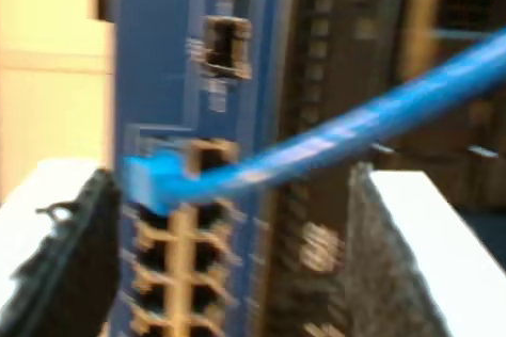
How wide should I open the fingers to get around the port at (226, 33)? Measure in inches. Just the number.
0.4

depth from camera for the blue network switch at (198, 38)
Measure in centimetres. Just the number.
17.1

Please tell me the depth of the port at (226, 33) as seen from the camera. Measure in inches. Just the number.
6.7

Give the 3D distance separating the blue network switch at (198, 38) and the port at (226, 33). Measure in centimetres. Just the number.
0.8

